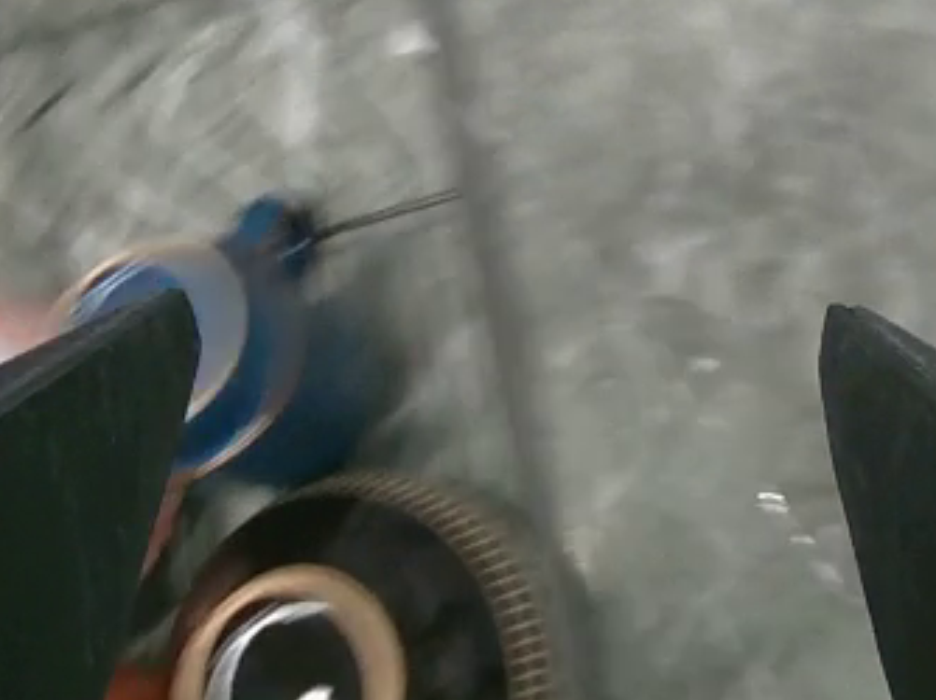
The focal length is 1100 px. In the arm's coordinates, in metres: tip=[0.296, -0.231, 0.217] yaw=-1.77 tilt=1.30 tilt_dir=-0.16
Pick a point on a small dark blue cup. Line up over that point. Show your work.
Small dark blue cup: pixel (287, 396)
Where the gripper would land: (628, 520)
Error right in the picture: about -0.081 m
Error up in the picture: about 0.021 m
Picture right, in the arm's axes = (cos(yaw), sin(yaw)) = (cos(-1.77), sin(-1.77)) = (-0.198, -0.980)
Picture up, in the arm's axes = (-sin(yaw), cos(yaw)) = (0.980, -0.198)
Move = error right * picture right + error up * picture up = -0.081 * (-0.198, -0.980) + 0.021 * (0.980, -0.198) = (0.037, 0.075) m
Target = tip + move = (0.296, -0.231) + (0.037, 0.075) = (0.333, -0.156) m
Distance to move = sqrt(0.037^2 + 0.075^2) = 0.084 m
Lined up already (within 0.02 m)? 0.084 >= 0.02, so no
